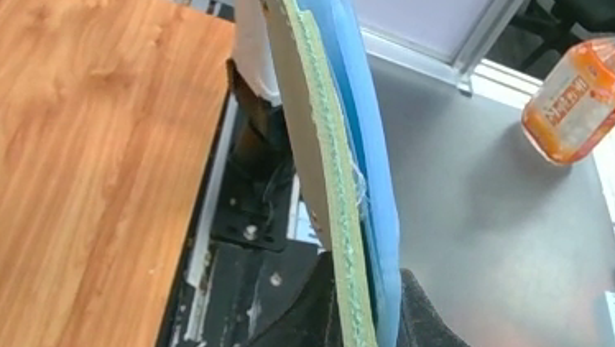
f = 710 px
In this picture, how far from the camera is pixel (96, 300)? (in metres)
roughly 0.579 metres
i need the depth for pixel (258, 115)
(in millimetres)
roughly 631 millimetres
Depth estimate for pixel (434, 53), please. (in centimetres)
roughly 96.9 centimetres
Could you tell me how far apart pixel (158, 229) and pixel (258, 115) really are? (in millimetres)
roughly 134 millimetres
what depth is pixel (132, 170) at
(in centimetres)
roughly 67.3 centimetres
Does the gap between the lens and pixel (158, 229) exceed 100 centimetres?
no
